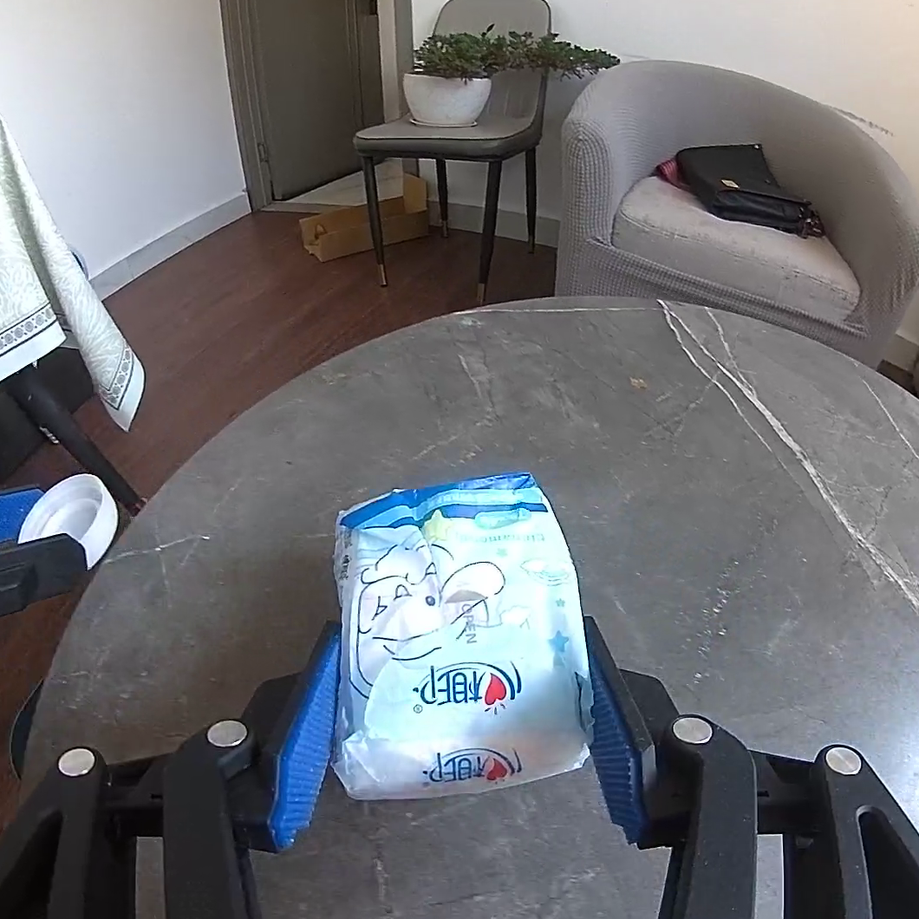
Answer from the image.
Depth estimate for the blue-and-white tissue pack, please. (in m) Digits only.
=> 0.104
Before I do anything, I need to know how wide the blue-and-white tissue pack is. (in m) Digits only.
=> 0.051
